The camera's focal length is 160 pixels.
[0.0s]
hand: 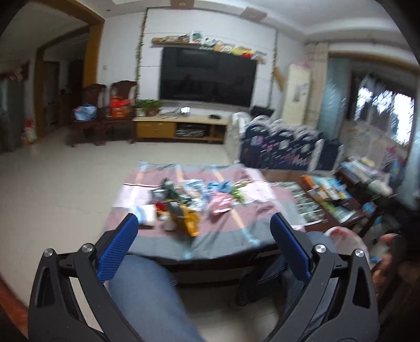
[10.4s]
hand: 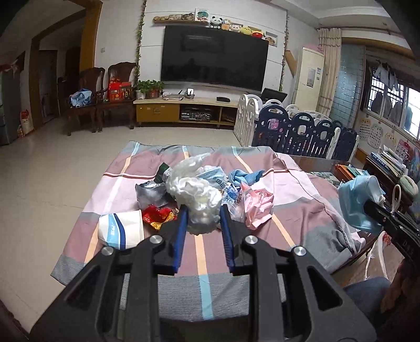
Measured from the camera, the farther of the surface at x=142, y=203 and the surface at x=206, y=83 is the surface at x=206, y=83.
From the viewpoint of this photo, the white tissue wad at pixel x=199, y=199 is 0.4 feet away.
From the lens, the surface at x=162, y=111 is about 6.8 feet away.
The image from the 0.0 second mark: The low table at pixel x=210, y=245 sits 1.5 feet from the camera.
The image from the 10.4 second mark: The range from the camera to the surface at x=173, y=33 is 5.8 feet.
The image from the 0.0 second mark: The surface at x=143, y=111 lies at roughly 7.6 feet from the camera.
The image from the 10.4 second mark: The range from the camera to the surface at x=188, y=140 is 6.3 feet.
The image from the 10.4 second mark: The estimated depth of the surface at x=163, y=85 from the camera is 7.0 feet.
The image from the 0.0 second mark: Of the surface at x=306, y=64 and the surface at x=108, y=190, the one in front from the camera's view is the surface at x=108, y=190.
